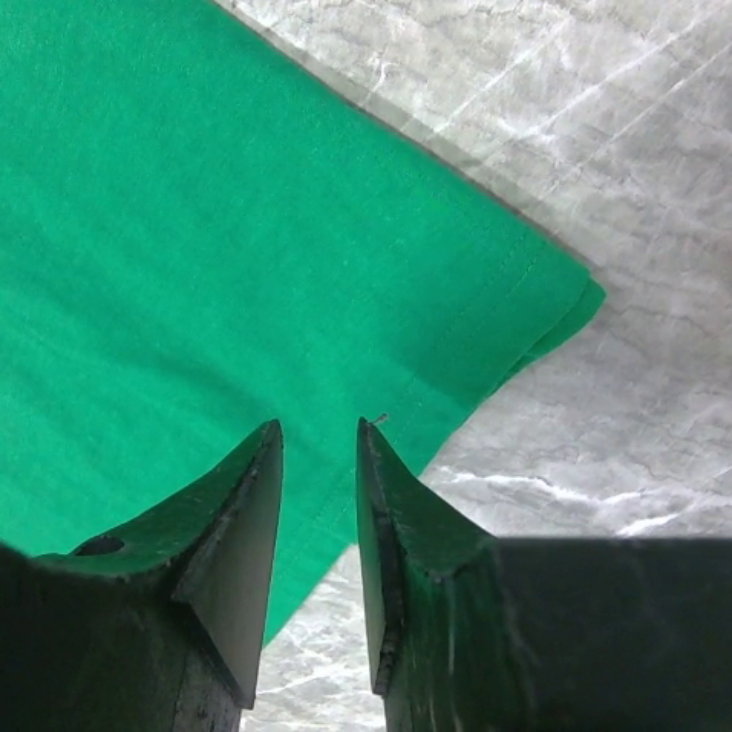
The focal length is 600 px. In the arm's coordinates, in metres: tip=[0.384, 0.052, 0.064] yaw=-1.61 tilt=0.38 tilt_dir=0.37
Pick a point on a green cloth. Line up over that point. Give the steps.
Green cloth: at (127, 245)
Spot straight below the gripper: (349, 340)
Error right in the image ≈ -0.070 m
Error up in the image ≈ 0.028 m
Image right, in the arm's axes = (cos(yaw), sin(yaw)) = (cos(-1.61), sin(-1.61)) = (-0.039, -0.999)
Image up, in the arm's axes = (-sin(yaw), cos(yaw)) = (0.999, -0.039)
Move = error right * image right + error up * image up = -0.070 * (-0.039, -0.999) + 0.028 * (0.999, -0.039) = (0.031, 0.069) m
Target = tip + move = (0.384, 0.052) + (0.031, 0.069) = (0.415, 0.121) m
Distance to move = sqrt(0.031^2 + 0.069^2) = 0.076 m
Lined up to begin with (within 0.02 m)? 0.076 >= 0.02, so no
